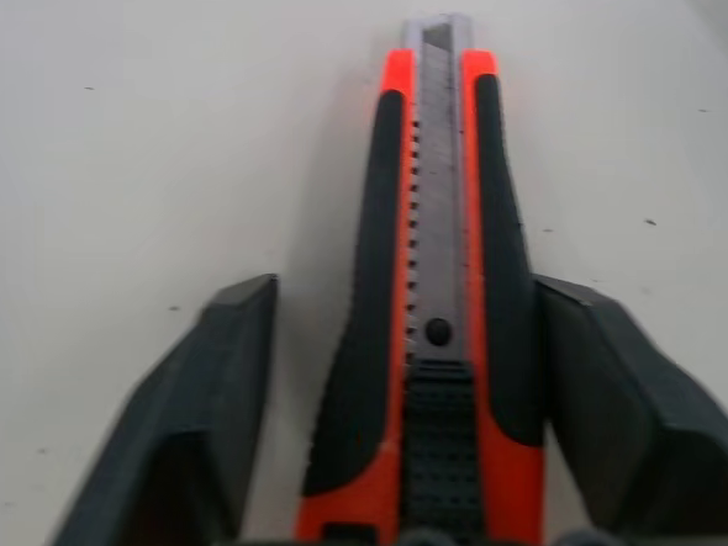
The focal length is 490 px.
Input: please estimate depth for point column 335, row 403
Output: 8 cm
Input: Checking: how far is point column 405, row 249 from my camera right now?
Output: 9 cm
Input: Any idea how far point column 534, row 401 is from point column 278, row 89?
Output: 10 cm
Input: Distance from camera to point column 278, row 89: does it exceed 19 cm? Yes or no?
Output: No
